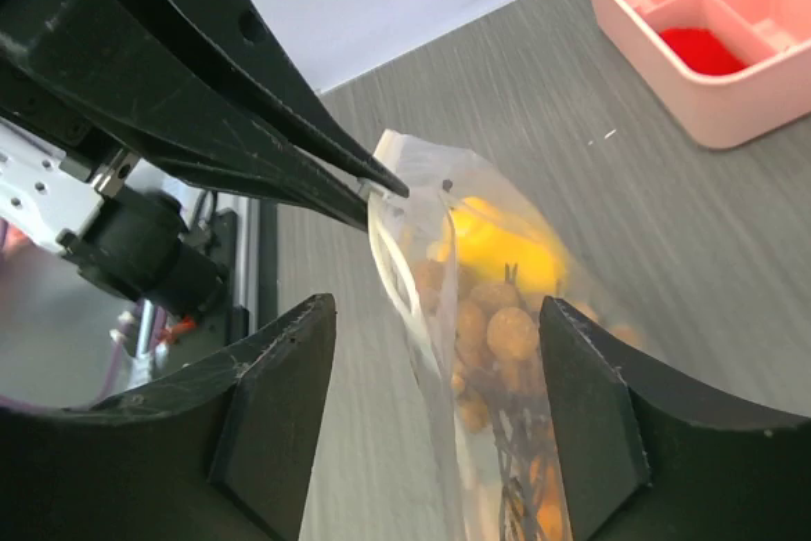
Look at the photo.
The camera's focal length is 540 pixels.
If someone looks at this photo as it is, which side, right or left, should they search for the pink tray near (795, 6)?
=> Right
Suppose a toy car drives from the pink tray near (795, 6) straight to the photo's left side. Does it have to cross the middle of the photo?
=> Yes
